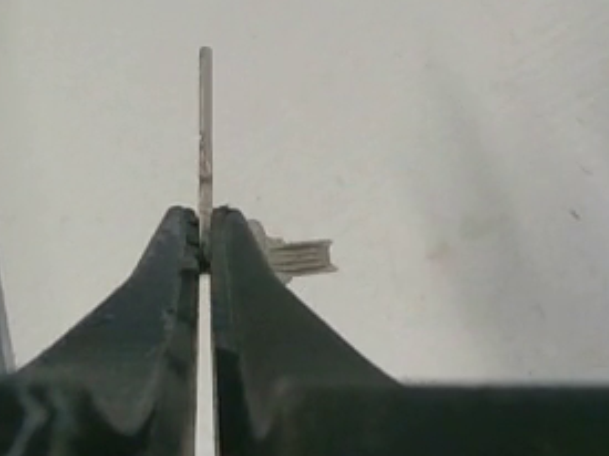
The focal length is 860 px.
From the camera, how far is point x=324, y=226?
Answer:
11.0 in
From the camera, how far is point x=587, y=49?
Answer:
9.4 in
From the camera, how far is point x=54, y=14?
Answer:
14.6 in
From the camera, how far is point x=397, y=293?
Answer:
10.4 in
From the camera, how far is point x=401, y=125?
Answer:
10.6 in
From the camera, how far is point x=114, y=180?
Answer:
13.2 in
